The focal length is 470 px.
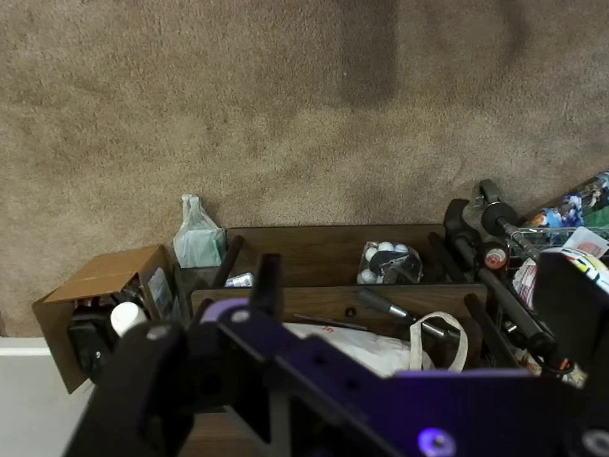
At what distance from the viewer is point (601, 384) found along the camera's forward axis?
8.3 centimetres

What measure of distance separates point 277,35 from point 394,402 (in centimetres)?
77.5

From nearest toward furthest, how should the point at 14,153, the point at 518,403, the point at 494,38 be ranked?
the point at 518,403 < the point at 494,38 < the point at 14,153

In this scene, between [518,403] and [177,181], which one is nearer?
[518,403]

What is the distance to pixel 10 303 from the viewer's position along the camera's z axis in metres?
0.99

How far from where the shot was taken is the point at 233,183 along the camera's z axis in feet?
2.85

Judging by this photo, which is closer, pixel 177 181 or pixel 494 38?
pixel 494 38

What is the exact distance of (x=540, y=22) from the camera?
2.422 feet

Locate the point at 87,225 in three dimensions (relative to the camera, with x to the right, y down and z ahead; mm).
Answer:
(-415, -7, 913)

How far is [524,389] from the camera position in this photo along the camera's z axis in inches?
3.60

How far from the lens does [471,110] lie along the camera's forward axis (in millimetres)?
796

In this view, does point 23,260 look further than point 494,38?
Yes

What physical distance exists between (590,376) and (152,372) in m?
0.09

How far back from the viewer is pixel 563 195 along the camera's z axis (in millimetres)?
843

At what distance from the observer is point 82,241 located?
926mm

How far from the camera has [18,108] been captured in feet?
2.76

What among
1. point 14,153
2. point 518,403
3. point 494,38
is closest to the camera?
point 518,403

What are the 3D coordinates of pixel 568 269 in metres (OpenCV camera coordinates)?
(0.084, 0.013, 0.144)

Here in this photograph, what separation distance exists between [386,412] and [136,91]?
844mm

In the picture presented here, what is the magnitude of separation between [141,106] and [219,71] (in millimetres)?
152

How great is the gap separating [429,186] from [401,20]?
0.29 m

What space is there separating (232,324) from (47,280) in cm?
98.9

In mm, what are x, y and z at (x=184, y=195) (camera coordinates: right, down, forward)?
(-224, -61, 881)
